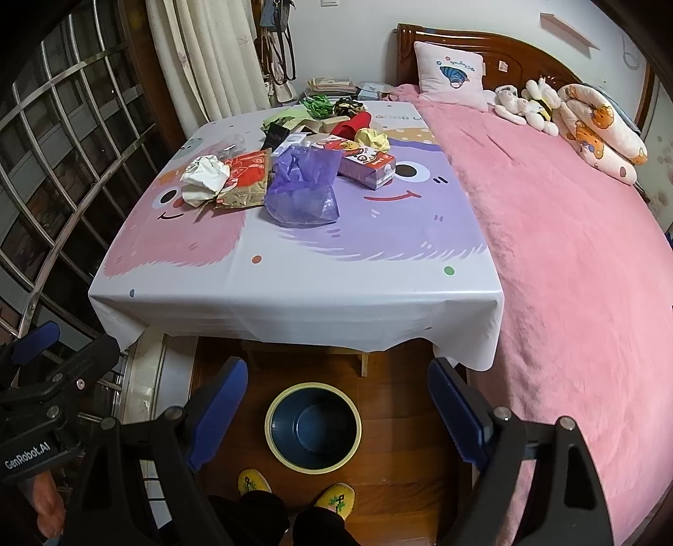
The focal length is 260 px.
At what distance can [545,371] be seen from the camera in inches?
12.86

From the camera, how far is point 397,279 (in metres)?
0.277

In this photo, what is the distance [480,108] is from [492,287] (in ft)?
4.064

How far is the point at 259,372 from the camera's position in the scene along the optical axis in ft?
2.904

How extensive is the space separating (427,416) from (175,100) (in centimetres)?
135.5

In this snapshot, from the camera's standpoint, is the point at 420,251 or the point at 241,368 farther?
the point at 420,251

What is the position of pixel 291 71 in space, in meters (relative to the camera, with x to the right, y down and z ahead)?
(-0.222, -1.082, 0.928)

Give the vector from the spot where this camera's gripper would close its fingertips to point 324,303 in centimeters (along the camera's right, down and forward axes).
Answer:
(-1.4, -2.0, 14.9)

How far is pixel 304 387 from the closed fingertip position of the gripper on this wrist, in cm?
54.6

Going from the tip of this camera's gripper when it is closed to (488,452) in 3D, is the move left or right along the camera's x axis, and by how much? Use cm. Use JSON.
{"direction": "right", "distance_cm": 4.5}

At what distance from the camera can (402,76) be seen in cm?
102.2

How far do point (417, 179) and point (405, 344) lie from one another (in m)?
0.669

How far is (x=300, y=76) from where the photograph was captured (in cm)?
109.3

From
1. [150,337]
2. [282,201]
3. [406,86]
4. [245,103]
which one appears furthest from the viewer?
[406,86]

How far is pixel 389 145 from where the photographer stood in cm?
40.1

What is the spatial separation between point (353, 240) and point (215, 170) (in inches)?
10.14

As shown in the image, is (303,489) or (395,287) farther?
(303,489)

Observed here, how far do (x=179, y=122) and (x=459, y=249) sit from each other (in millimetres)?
996

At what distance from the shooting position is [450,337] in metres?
0.340

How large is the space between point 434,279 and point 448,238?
0.229ft

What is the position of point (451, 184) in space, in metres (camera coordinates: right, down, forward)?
(0.184, -0.168, 0.362)

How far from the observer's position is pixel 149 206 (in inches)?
16.39

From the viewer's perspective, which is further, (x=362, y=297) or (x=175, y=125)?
(x=175, y=125)

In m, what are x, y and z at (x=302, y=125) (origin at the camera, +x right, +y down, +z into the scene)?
(-0.069, -0.331, 0.443)

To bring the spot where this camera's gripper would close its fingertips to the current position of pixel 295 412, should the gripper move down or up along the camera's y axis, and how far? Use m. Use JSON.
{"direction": "down", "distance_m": 0.350}

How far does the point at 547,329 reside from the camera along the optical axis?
0.359 metres

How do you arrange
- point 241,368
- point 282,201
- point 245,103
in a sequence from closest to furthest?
1. point 241,368
2. point 282,201
3. point 245,103
